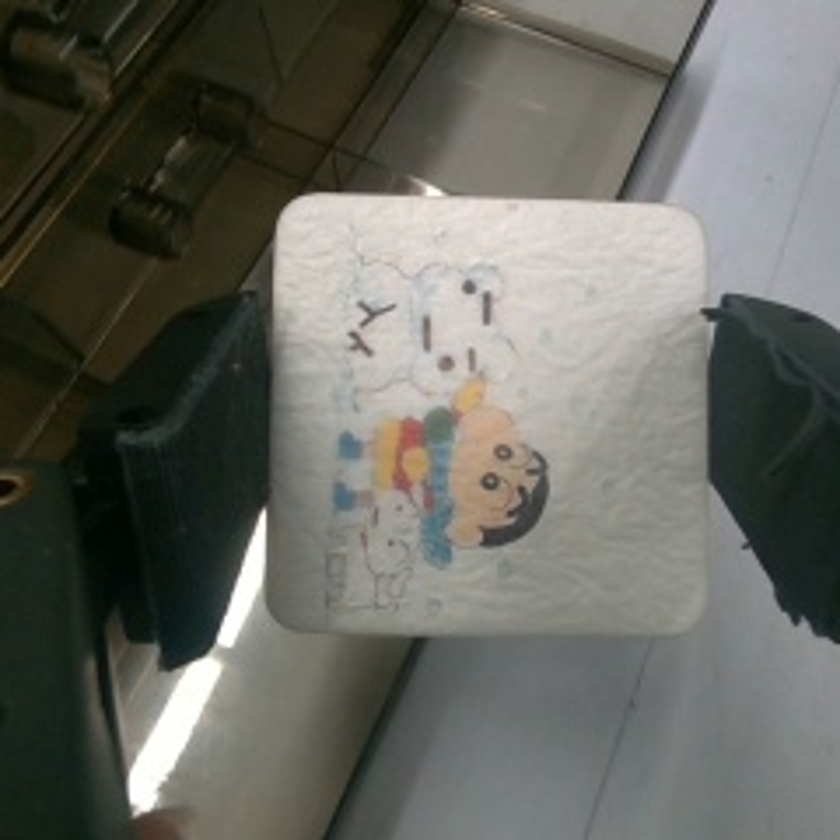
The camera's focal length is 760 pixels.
Set the gripper width for the square cartoon coaster: how wide is it? A rough figure will do. Reply in plain English.

The square cartoon coaster has a width of 6 centimeters.

From the camera, how far is the square cartoon coaster? A rough figure will do. Reply in plain English.

The range from the camera to the square cartoon coaster is 10 centimeters.

